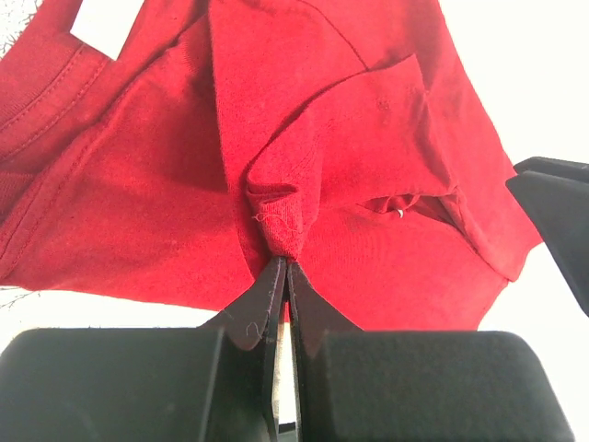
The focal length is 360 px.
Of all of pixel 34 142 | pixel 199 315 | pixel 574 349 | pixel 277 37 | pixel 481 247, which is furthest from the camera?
pixel 574 349

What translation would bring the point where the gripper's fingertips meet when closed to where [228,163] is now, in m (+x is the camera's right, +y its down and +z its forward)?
(-0.024, -0.045, 0.010)

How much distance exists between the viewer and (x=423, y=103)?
0.772ft

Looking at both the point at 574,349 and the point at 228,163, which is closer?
the point at 228,163

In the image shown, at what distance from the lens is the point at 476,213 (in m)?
0.406

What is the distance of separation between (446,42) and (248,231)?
7.47 inches

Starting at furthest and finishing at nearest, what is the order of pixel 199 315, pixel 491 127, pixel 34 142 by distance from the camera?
pixel 491 127 → pixel 199 315 → pixel 34 142

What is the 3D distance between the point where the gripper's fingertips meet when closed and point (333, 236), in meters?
0.124

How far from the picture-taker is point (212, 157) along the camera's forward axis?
18.0cm

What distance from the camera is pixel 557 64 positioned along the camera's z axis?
1.214 ft

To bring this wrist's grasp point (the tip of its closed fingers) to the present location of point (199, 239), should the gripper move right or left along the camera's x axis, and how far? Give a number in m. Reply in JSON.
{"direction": "left", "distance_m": 0.047}

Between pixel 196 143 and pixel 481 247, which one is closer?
pixel 196 143

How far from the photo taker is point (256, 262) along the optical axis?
0.499 ft

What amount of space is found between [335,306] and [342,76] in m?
0.192

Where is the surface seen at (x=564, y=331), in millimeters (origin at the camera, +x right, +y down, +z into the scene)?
(538, 207, 691)

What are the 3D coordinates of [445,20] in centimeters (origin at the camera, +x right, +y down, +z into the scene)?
(10.9, -14.0, 24.5)

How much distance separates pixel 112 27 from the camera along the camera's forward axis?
13.4 centimetres

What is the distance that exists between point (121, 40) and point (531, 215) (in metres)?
0.201

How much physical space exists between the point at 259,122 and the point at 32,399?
0.491 feet

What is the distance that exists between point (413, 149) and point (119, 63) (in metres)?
0.184

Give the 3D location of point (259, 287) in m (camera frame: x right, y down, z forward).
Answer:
(-0.008, 0.019, 0.107)

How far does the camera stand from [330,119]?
0.648 feet

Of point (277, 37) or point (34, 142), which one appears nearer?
point (34, 142)

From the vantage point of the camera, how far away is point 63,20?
0.129 metres

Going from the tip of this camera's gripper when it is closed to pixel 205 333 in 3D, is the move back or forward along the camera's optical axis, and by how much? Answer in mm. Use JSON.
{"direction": "back", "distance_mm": 116}

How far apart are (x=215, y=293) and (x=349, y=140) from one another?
12.3 centimetres

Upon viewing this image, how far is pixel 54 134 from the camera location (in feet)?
0.461
